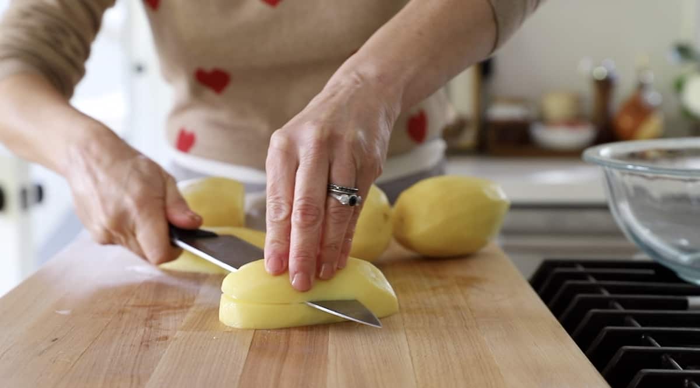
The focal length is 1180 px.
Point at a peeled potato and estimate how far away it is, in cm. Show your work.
Position in the image: (287, 303)
Edge pixels: (220, 303), (392, 290)
Apparent span = sqrt((392 - 220)^2 + (303 - 290)^2) = 172 px
Physical span: about 13.2 cm
Distance = focal length * physical span / apparent span = 1180 * 13.2 / 172 = 90.6 cm
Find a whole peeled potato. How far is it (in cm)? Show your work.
Position in the image: (449, 215)
Edge pixels: (393, 226), (510, 203)
Apparent span = sqrt((510 - 393)^2 + (226 - 203)^2) = 119 px
Physical span: about 10.6 cm
Distance = focal length * physical span / apparent span = 1180 * 10.6 / 119 = 105.1 cm
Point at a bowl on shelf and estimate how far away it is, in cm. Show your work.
Position in the image: (563, 135)
Edge pixels: (529, 135), (595, 136)
Apparent span = sqrt((595 - 529)^2 + (136 - 135)^2) = 66 px
Physical span: about 11.9 cm
Distance = focal length * physical span / apparent span = 1180 * 11.9 / 66 = 212.8 cm
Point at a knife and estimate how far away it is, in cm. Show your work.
Position in the image: (249, 252)
Edge pixels: (169, 227), (379, 324)
Apparent span = sqrt((379 - 169)^2 + (324 - 227)^2) = 231 px
Physical span: about 19.2 cm
Distance = focal length * physical span / apparent span = 1180 * 19.2 / 231 = 98.1 cm
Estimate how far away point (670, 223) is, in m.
0.967
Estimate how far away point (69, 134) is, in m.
1.037
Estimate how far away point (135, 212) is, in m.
1.011
